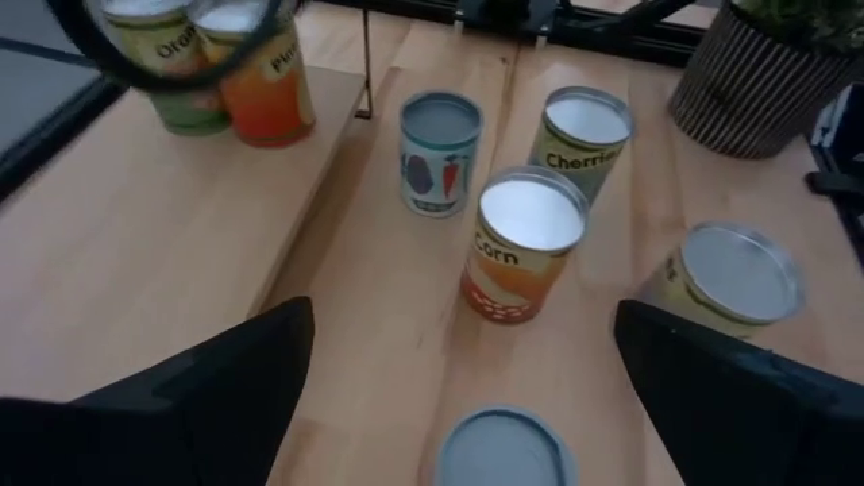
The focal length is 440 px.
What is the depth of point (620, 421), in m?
0.296
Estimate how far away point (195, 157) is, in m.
0.345
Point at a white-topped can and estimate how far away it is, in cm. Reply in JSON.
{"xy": [724, 282], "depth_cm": 24.9}
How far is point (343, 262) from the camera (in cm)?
35.2
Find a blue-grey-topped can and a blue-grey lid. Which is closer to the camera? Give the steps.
Blue-grey-topped can: at (442, 116), depth: about 34.0 cm
Blue-grey lid: at (502, 450), depth: about 20.7 cm
Comparison: 20.7 < 34.0
Closer to the camera: blue-grey lid
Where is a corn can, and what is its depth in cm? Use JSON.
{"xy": [532, 211], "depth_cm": 27.1}
